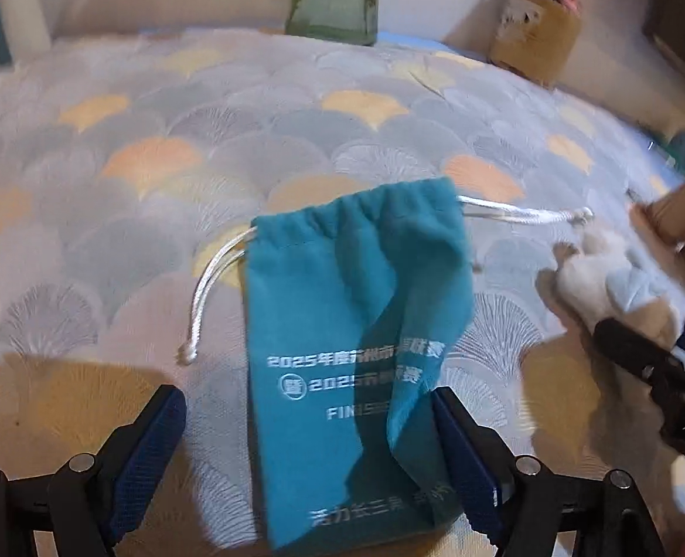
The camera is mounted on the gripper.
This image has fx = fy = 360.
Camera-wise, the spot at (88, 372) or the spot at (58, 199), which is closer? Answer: The spot at (88, 372) is nearer.
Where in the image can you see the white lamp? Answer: The camera can't see the white lamp from here.
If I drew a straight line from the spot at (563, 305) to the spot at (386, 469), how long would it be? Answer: Approximately 128 mm.
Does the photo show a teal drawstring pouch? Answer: yes
